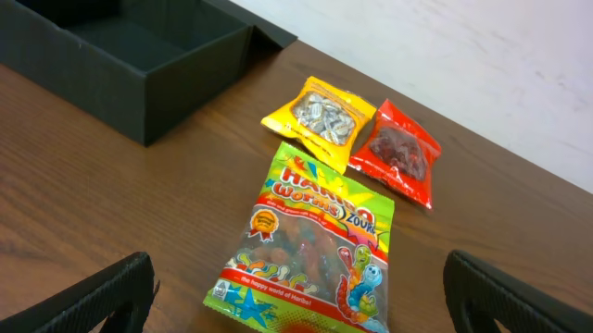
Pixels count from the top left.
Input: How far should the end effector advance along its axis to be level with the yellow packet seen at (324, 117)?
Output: I'd say 30.0 cm.
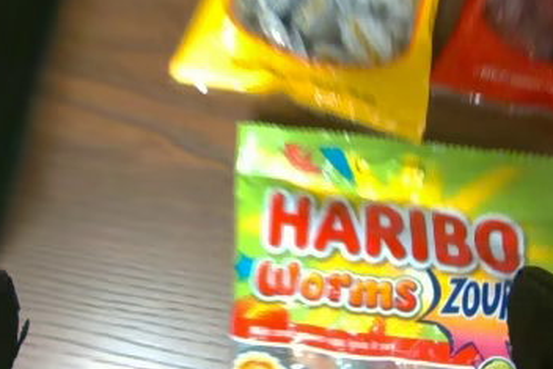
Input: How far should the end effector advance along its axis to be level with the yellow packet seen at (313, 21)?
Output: I'd say 14.4 cm.
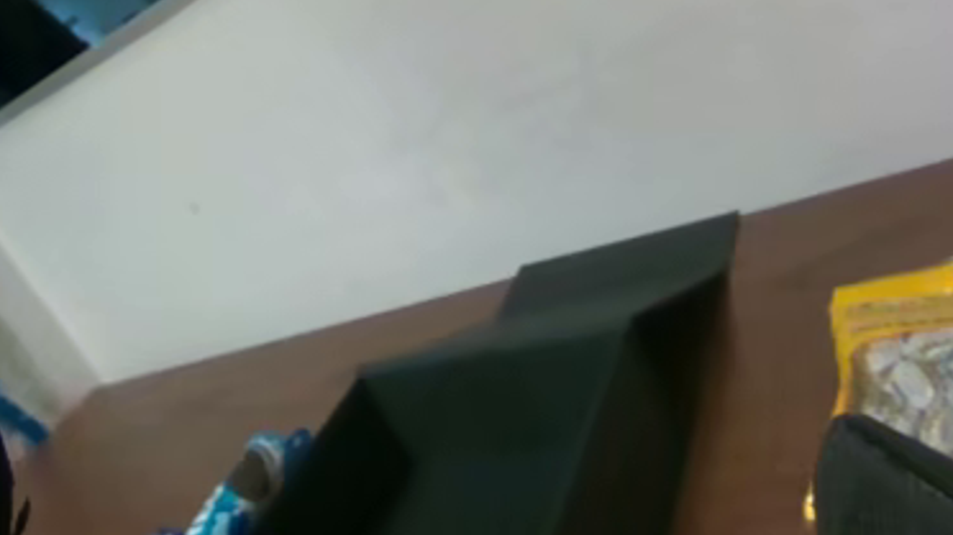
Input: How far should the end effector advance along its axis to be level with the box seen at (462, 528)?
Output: I'd say 28.3 cm.
